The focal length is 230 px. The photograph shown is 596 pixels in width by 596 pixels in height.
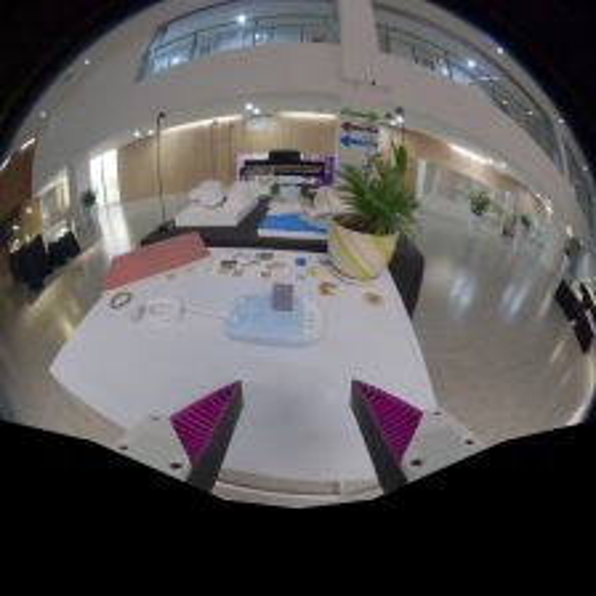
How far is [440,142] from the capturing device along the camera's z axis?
13.116 feet

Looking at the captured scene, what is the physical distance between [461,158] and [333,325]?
672.2 cm

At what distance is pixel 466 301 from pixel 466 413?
141.3 centimetres

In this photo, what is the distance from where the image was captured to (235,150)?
460.8 centimetres

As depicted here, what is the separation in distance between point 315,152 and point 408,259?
195.36 inches

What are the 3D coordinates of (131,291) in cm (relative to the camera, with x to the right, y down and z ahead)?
(-46.3, -1.6, 52.4)

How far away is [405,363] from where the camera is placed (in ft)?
1.280

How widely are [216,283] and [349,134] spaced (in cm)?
346.4

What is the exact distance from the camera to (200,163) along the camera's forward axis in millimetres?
4758

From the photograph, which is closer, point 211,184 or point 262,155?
point 211,184

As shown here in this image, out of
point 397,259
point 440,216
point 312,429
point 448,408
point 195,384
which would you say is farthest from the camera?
point 440,216

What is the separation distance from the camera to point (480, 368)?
1.312 meters

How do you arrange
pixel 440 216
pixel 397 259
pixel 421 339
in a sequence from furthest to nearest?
pixel 440 216, pixel 421 339, pixel 397 259

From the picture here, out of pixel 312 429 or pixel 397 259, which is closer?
pixel 312 429

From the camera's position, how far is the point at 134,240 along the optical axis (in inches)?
118.19

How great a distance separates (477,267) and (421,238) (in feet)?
3.611

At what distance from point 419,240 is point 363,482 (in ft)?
11.529

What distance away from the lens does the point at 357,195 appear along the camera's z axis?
0.477m

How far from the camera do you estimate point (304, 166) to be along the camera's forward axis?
345.2 centimetres

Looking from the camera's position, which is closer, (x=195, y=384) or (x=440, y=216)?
(x=195, y=384)

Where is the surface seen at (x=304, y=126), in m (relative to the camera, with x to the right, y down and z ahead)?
(0.144, -3.886, 4.242)

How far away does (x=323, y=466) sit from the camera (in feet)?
0.799

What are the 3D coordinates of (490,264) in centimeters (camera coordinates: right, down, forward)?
(335.7, -56.4, 295.6)
